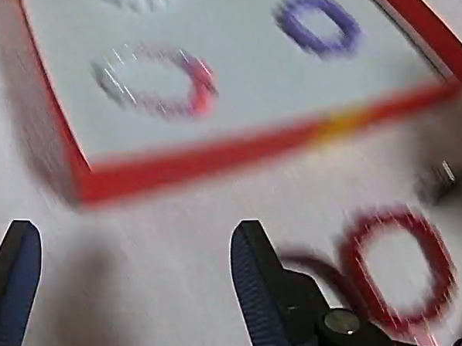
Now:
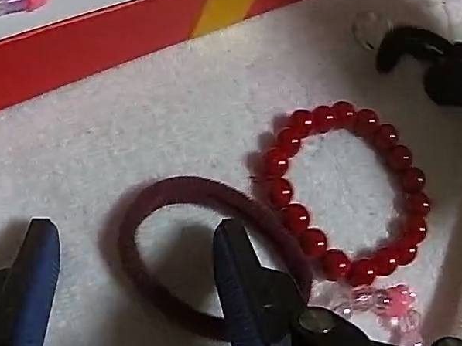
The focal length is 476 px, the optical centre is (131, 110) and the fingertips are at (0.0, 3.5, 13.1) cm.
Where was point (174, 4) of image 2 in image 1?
[298, 128]
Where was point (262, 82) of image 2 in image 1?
[351, 188]
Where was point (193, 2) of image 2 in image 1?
[310, 128]
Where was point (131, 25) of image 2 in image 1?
[269, 141]
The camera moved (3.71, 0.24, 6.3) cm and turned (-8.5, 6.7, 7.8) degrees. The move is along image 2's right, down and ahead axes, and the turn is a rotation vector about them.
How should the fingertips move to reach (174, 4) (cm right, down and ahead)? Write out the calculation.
In image 1: (298, 128)
Lens distortion: too large to triangulate
Depth ≈ 14.4 cm
Right of the camera = (x − centre x) × depth / focal length = (174 − 131) × 14.4 / 476 = 1.3 cm
Down from the camera = (y − centre y) × depth / focal length = (4 − 110) × 14.4 / 476 = -3.2 cm
From the fingertips = (right, down, depth) − fingertips = (1.3, -3.2, 14.4) − (0.0, 3.5, 13.1) = (1.3, -6.7, 1.3) cm
Would closing now pinch that exact spot? no
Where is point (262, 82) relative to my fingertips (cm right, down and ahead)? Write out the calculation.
In image 1: (351, 188)
Lens distortion: too large to triangulate
Depth ≈ 16.2 cm
Right of the camera = (x − centre x) × depth / focal length = (262 − 131) × 16.2 / 476 = 4.5 cm
Down from the camera = (y − centre y) × depth / focal length = (82 − 110) × 16.2 / 476 = -1.0 cm
From the fingertips = (right, down, depth) − fingertips = (4.5, -1.0, 16.2) − (0.0, 3.5, 13.1) = (4.5, -4.5, 3.1) cm
Would closing now pinch that exact spot? no
